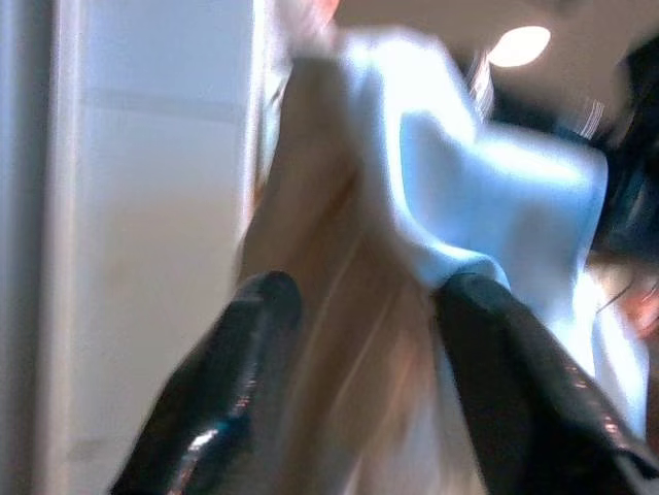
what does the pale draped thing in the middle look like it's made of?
Fabric, by the look of it

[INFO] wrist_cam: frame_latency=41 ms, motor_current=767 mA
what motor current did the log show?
767 mA

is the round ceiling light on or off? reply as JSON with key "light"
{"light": "on"}

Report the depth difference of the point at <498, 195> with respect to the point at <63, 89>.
-21.9 centimeters

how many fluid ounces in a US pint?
16 fl oz

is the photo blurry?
Yes, quite blurry

